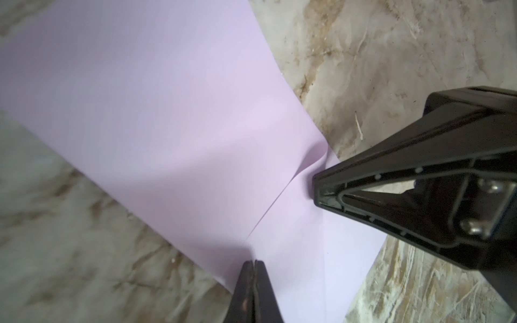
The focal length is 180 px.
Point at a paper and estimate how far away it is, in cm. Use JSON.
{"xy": [151, 90], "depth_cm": 7.8}
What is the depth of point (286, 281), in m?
0.11
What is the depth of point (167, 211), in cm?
8.1
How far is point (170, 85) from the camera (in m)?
0.08
